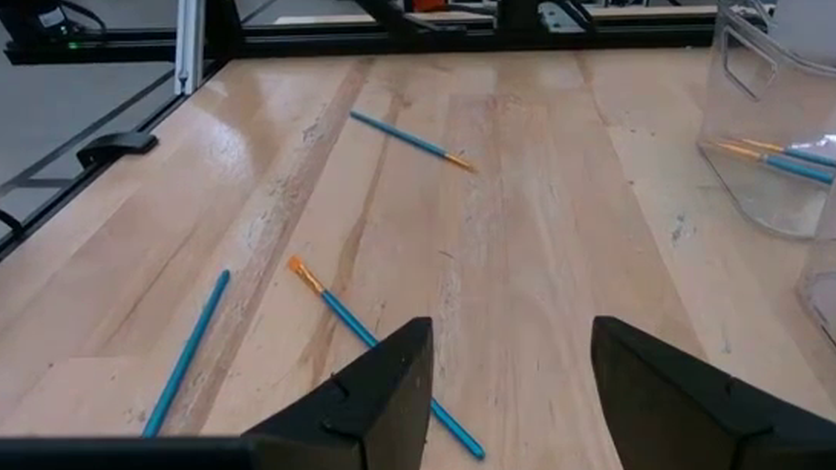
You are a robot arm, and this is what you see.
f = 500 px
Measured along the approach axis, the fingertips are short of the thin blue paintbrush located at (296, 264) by 18.6 cm.
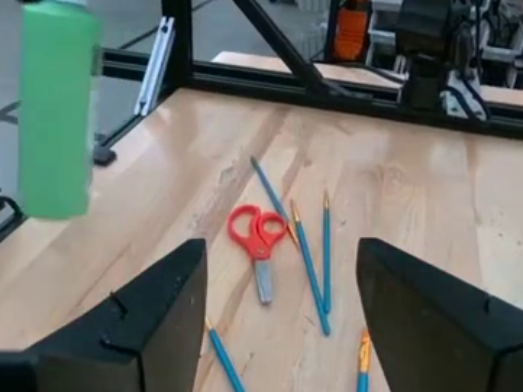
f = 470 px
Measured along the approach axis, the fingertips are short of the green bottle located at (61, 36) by 18.5 cm.
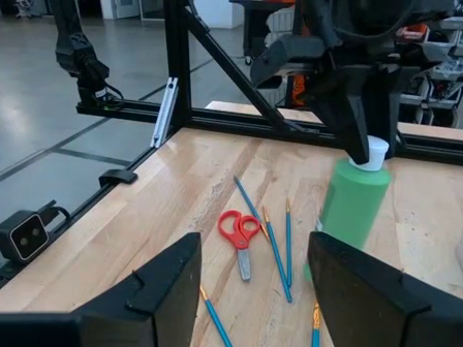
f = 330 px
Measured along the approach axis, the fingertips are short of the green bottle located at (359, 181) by 16.8 cm.
